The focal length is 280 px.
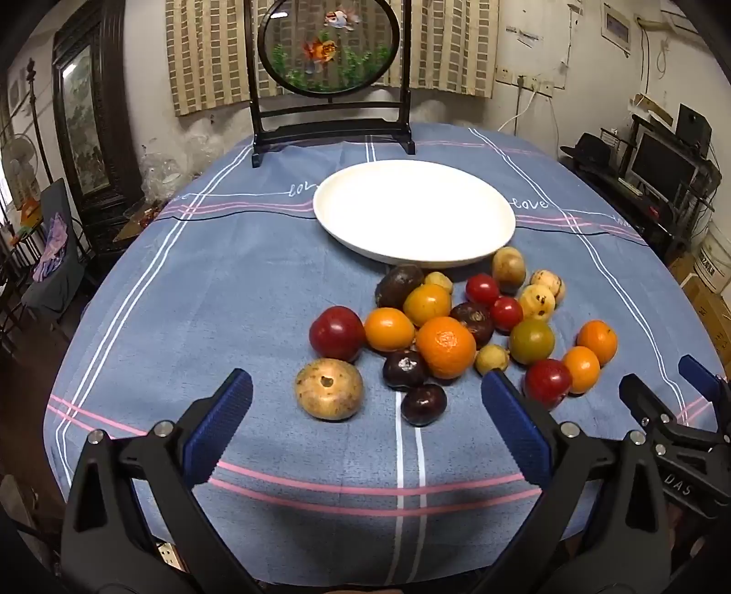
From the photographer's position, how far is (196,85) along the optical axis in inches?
33.17

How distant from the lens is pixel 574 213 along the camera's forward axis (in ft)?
1.242

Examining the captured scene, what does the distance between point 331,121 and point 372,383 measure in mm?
584

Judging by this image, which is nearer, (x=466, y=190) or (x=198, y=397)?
(x=198, y=397)

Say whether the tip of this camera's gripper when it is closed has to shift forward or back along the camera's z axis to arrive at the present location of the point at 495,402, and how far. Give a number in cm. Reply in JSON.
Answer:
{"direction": "back", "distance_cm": 3.9}

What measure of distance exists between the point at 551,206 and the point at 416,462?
1.442 ft

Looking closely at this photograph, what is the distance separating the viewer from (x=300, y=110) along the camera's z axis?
0.522 meters

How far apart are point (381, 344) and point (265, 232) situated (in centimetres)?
21.9

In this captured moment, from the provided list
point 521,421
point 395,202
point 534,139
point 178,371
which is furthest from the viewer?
point 534,139

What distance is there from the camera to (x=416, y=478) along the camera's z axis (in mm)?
141

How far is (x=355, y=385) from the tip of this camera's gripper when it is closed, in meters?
0.052

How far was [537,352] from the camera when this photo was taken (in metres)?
0.185

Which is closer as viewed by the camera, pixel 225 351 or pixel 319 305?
pixel 225 351

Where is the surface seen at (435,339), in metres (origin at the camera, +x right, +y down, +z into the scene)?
(0.047, 0.033, 0.182)

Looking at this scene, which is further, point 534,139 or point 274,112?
point 534,139

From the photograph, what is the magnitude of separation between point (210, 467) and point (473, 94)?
1.320 m

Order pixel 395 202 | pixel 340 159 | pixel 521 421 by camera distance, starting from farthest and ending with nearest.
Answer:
pixel 340 159
pixel 395 202
pixel 521 421

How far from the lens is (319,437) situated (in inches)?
6.59

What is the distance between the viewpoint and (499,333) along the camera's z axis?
228 mm

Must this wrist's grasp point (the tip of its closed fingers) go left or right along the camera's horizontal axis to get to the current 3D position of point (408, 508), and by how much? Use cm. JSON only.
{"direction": "right", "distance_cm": 2.5}

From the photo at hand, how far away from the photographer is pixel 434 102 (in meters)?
1.036

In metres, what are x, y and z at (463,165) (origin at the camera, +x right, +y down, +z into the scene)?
(0.194, -0.247, 0.497)

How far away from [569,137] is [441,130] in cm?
106.2

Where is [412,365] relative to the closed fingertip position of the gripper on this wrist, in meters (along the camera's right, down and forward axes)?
(0.032, 0.017, 0.055)

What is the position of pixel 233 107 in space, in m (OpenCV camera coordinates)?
(-0.617, -0.852, 1.004)

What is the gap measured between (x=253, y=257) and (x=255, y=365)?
143mm

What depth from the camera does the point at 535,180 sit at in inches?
18.16
